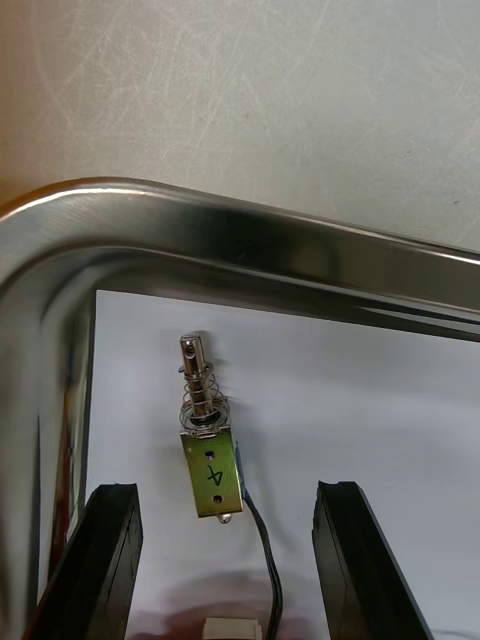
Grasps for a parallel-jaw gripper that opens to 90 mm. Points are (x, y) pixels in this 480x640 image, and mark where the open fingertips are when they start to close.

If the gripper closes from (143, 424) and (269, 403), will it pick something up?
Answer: Yes

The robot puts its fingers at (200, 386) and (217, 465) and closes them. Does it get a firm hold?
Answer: No

